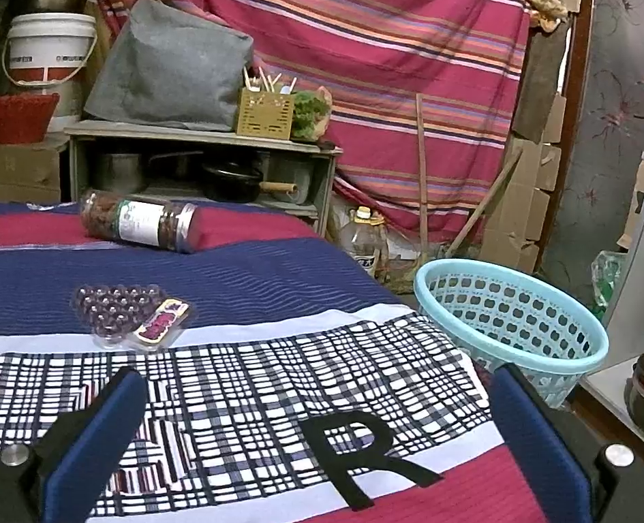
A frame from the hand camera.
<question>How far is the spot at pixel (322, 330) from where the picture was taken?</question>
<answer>About 0.360 m.</answer>
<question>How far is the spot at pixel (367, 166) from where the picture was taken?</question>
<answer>About 1.616 m.</answer>
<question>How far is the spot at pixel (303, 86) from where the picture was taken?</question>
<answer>About 1.408 m.</answer>
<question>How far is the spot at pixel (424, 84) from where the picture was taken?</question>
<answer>About 1.577 m.</answer>
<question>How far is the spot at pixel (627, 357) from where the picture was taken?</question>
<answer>About 1.030 m.</answer>
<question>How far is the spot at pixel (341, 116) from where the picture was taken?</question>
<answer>About 1.511 m.</answer>
